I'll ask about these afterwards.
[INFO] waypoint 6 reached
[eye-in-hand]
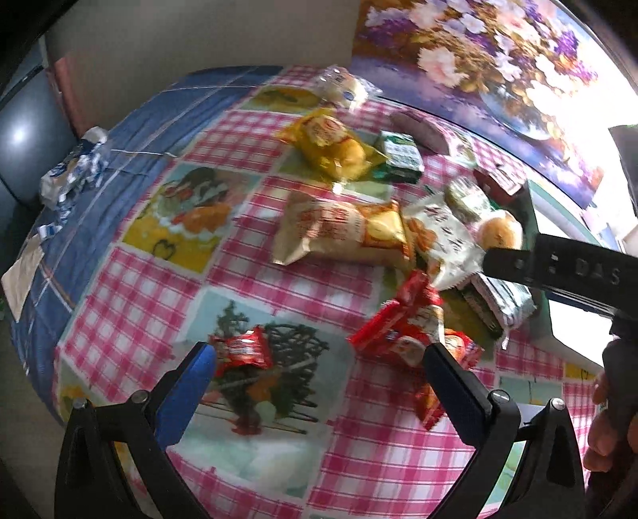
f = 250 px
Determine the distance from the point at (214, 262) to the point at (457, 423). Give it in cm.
18.8
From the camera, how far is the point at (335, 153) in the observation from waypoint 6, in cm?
19.6
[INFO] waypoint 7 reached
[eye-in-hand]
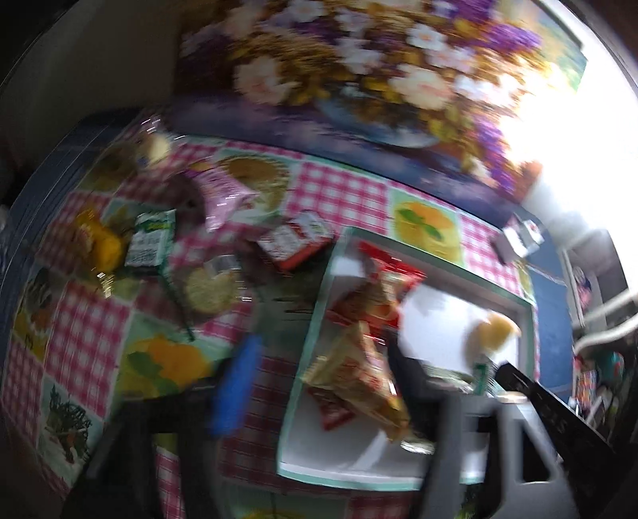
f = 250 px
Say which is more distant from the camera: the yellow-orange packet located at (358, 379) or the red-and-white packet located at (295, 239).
red-and-white packet
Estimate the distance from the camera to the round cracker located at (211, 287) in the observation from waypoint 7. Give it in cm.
19.7
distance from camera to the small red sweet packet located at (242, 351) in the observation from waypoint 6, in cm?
14.0
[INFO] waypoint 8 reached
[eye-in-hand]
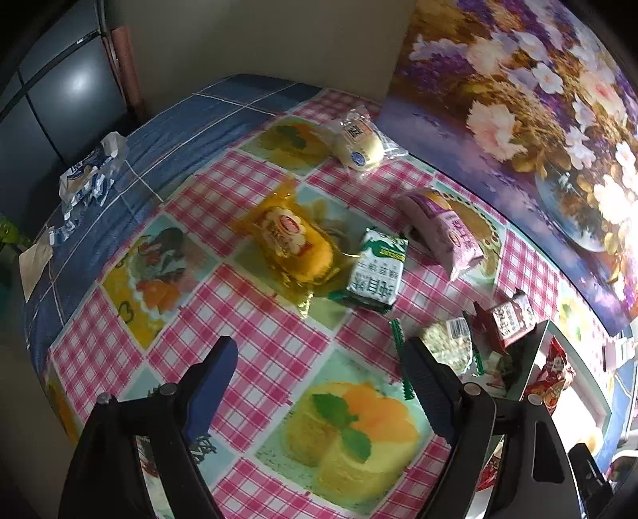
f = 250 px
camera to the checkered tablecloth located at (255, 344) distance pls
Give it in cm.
19.0
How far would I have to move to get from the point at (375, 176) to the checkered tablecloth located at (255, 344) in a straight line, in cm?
23.0
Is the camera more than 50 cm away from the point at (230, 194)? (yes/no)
No
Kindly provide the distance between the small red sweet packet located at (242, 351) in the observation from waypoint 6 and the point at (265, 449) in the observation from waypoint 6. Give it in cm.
6.6
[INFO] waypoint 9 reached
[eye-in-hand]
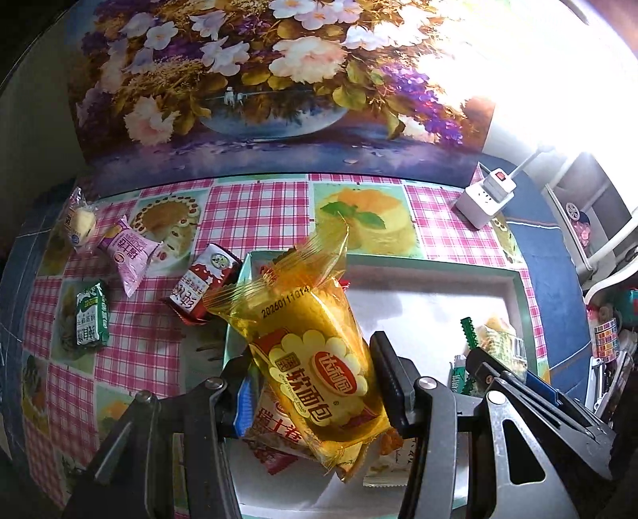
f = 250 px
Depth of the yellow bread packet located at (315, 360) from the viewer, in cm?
8.6
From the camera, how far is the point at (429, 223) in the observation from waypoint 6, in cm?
18.2
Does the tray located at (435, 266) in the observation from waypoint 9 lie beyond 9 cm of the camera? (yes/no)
Yes
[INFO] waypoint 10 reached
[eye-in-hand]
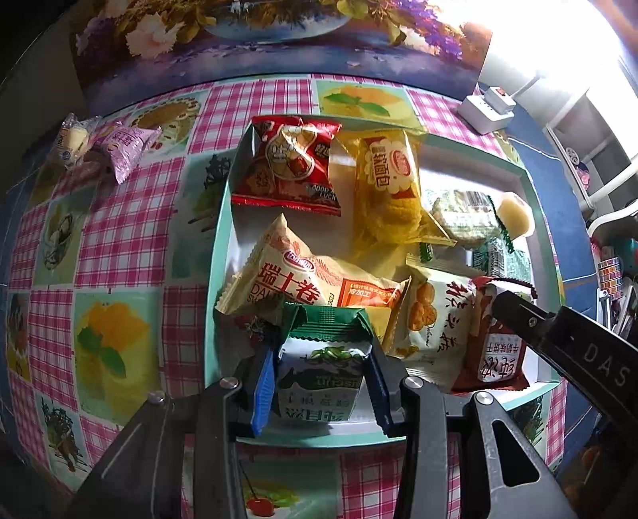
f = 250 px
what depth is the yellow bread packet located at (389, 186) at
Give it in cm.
13.7
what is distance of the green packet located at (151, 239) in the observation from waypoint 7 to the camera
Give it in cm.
20.0
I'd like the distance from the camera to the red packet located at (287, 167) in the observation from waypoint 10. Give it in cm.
14.7
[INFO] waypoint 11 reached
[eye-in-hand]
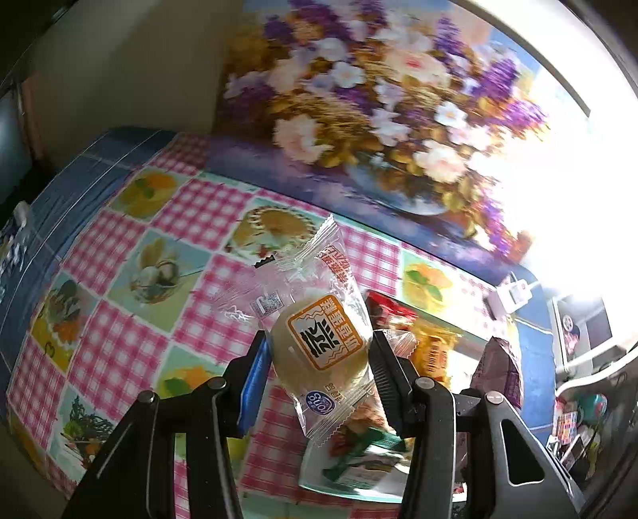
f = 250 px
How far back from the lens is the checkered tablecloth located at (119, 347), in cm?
20.4
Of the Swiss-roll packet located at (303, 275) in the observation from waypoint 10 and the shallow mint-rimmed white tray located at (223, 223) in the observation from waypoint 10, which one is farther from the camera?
shallow mint-rimmed white tray
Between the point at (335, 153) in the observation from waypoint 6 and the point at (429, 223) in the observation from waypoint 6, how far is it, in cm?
10.1
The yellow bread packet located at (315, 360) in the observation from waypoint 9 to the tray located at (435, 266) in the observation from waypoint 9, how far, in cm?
17.3
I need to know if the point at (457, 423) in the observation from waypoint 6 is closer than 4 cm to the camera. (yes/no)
No
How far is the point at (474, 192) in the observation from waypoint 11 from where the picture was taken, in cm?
30.1
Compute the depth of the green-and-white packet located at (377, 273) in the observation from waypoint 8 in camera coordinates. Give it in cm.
19.3
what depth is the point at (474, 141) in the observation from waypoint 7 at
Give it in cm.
25.0
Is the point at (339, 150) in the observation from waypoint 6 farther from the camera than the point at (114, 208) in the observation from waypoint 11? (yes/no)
No
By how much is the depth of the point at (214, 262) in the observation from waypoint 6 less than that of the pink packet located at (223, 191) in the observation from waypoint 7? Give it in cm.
4.5
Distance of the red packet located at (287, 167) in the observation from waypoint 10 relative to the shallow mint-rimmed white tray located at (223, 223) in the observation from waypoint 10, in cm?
5.5
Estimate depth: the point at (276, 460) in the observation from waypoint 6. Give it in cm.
11.9
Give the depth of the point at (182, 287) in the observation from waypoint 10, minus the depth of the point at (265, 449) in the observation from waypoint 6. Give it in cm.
3.7
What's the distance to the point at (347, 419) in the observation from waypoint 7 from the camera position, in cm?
17.7
